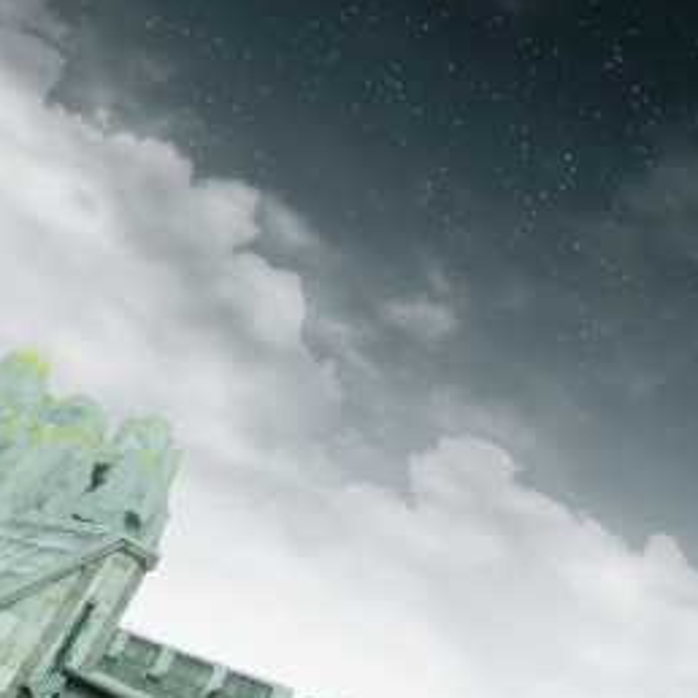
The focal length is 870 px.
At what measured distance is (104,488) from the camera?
5729 centimetres

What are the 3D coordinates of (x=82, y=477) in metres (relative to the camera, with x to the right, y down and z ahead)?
(-12.94, 6.40, 48.68)

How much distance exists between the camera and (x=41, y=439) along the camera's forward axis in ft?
135

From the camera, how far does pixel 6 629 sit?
23.1 meters

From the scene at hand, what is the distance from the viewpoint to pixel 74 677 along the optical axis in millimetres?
22590

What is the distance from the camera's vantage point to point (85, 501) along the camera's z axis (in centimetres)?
5681

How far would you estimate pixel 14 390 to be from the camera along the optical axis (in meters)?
43.2

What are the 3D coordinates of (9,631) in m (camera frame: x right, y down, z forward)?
(-7.72, 6.68, 23.10)

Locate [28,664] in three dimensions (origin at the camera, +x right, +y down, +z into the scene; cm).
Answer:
(-732, 751, 2321)

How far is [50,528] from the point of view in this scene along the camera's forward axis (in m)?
27.7

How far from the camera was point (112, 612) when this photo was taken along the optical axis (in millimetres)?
24385

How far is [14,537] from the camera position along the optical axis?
28453 mm
